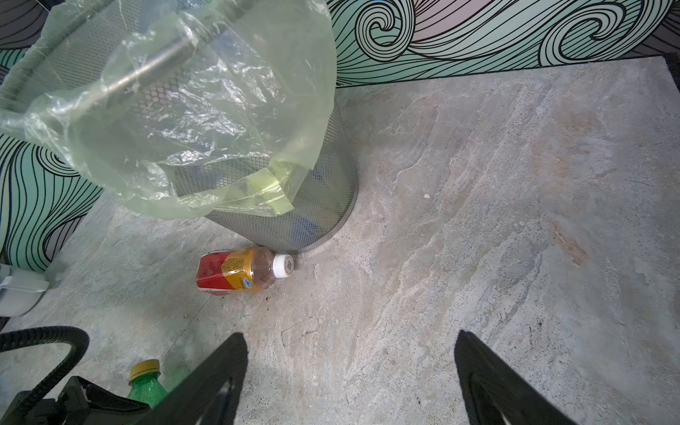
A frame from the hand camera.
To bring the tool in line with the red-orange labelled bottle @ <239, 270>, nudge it left.
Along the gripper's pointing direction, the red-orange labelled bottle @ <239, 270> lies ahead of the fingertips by 19 centimetres.
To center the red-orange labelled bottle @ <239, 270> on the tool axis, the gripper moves 15 centimetres to the left and 13 centimetres down.
